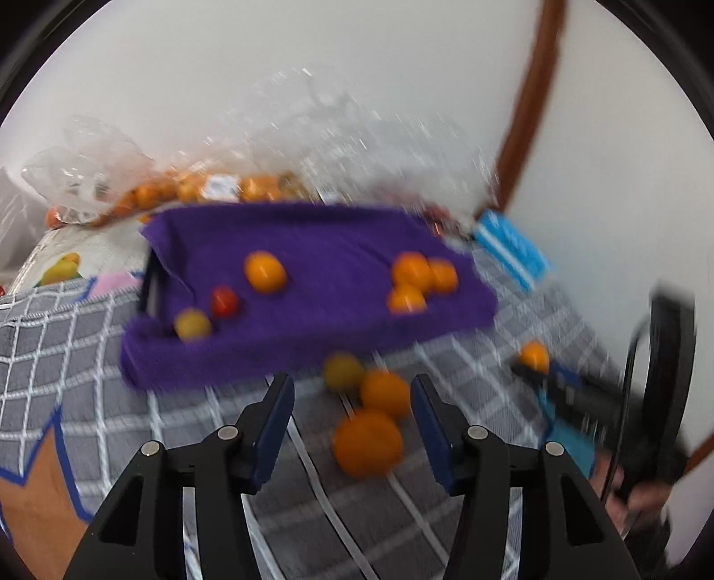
For the log: distance between the yellowish fruit located at (342, 371) and the spot at pixel (505, 372)? Tell me briefly. -> approx 17 centimeters
Which is further off, the yellowish fruit located at (342, 371) or the spot at pixel (245, 474)? Answer in a sentence. -> The more distant is the yellowish fruit located at (342, 371).
Compared with the spot at pixel (297, 297), is the spot at pixel (500, 252) farther from the camera? Yes or no? -> yes
If I'm looking through this camera, how far away is the spot at pixel (372, 93)? Tell me briefly. -> Estimated at 39 centimeters.
Estimate the true distance between the spot at pixel (230, 441) and the spot at pixel (372, 93). Tell me briefly. -> 55 centimeters or so.
Length of the straight line joining the spot at pixel (245, 474) and the spot at pixel (500, 252)? Tell me briefly. -> ~47 centimeters
